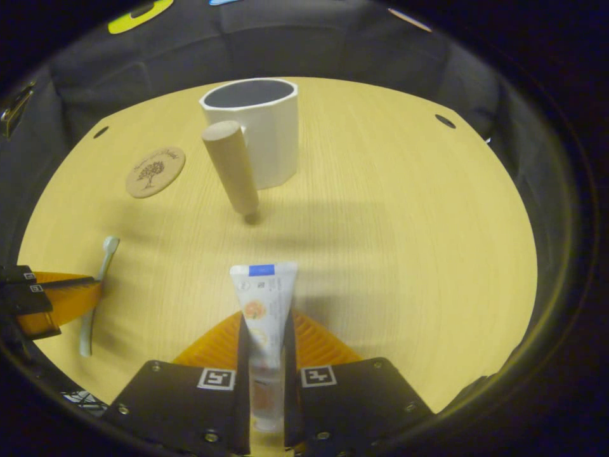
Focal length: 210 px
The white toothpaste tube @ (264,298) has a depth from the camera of 4.8 in.
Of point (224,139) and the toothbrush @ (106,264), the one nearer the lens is point (224,139).
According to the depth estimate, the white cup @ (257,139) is 5.0 in from the camera.
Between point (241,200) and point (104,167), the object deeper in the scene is point (104,167).
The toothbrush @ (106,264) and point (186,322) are 4.7 in apart.
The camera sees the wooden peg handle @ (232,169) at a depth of 4.0 in.
